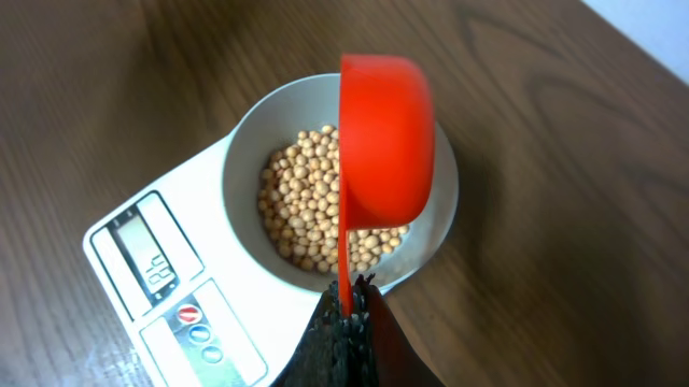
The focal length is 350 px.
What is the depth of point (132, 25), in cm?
30.8
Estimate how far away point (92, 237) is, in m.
0.232
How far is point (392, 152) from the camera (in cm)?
9.5
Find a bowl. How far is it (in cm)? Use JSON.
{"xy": [299, 106], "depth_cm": 20.5}
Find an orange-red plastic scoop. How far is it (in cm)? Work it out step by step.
Location: (385, 106)
Opposite edges: (341, 185), (430, 186)
Apparent size = √((430 - 341)² + (186 - 185)²) = 89 px
True size ≈ 2.6 cm
Depth = focal length × true size / apparent size = 350 × 2.6 / 89 = 10.2 cm
